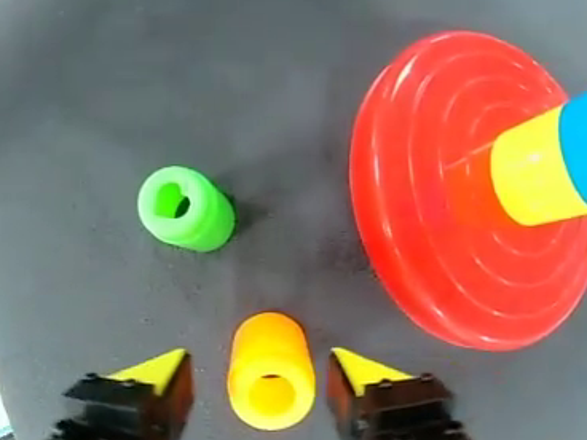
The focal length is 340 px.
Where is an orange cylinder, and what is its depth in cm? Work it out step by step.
Location: (270, 372)
Edge pixels: (228, 371), (315, 371)
Apparent span = 315 - 228 = 87 px
True span ≈ 2.6 cm
Depth = focal length × true span / apparent span = 340 × 2.6 / 87 = 10.2 cm
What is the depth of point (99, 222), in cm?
14.8
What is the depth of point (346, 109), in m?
0.151
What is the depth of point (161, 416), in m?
0.077
